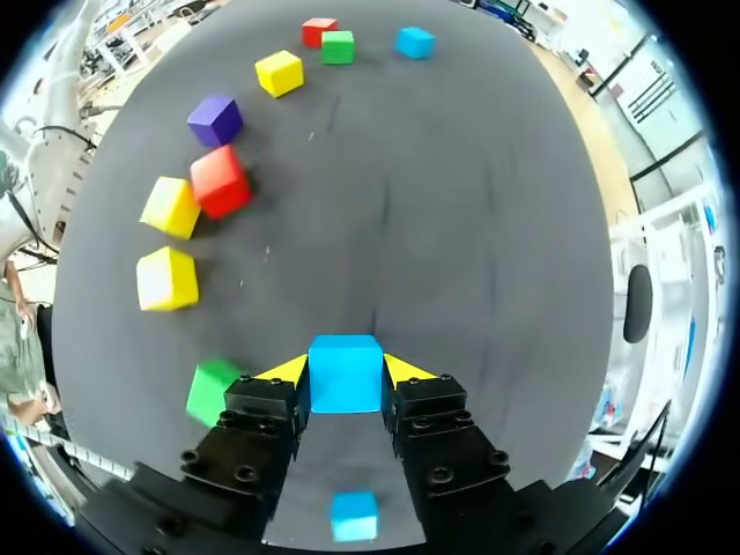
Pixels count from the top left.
How far from the camera would you say the blue cube at pixel x=343, y=374 is?

90 mm

What depth does the camera see the spot at x=350, y=322 at?

142 mm

What depth does the camera see the spot at x=168, y=286 at?

109 mm

